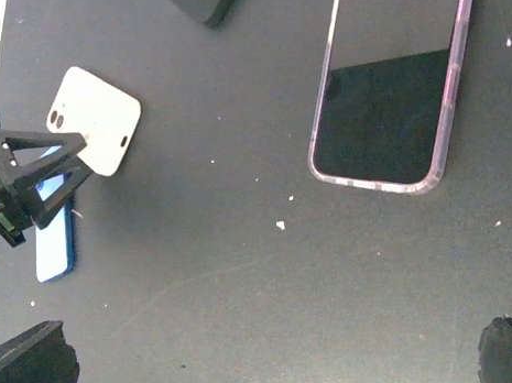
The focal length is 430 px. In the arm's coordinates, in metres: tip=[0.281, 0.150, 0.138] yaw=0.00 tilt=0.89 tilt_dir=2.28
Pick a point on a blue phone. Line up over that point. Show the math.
Blue phone: at (55, 239)
Where the gripper would land: (458, 302)
Error right in the image ≈ -0.397 m
Error up in the image ≈ 0.046 m
Image right, in the arm's axes = (cos(yaw), sin(yaw)) = (cos(0.00), sin(0.00)) = (1.000, 0.000)
Image up, in the arm's axes = (-sin(yaw), cos(yaw)) = (0.000, 1.000)
Move = error right * image right + error up * image up = -0.397 * (1.000, 0.000) + 0.046 * (0.000, 1.000) = (-0.397, 0.046) m
New position = tip + move = (0.281, 0.150) + (-0.397, 0.046) = (-0.116, 0.196) m
Distance to move = sqrt((-0.397)^2 + 0.046^2) = 0.400 m
Already lined up (within 0.02 m)? 0.400 >= 0.02, so no
